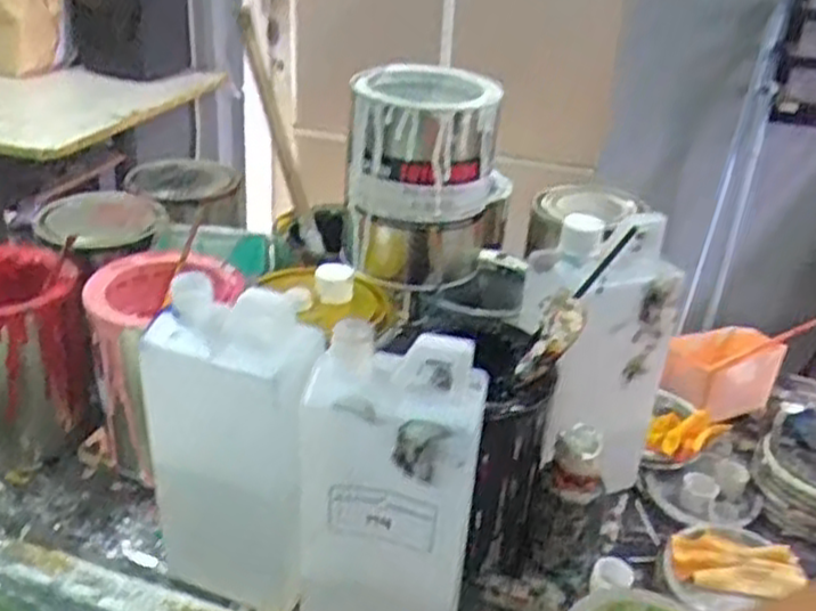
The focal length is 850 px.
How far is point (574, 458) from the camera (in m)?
0.542
